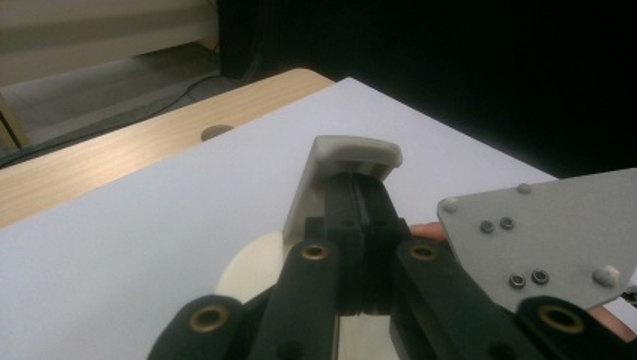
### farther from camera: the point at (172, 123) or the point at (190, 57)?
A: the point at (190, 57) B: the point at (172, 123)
A

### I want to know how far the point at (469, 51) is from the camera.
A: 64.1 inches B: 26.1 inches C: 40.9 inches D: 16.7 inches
B

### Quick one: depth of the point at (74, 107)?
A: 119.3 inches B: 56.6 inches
B

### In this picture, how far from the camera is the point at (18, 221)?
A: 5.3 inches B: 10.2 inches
B

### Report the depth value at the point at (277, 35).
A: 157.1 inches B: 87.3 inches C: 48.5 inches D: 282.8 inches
C

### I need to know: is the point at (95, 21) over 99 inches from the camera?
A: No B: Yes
A

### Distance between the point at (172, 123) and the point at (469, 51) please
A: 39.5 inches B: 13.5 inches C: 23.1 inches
C

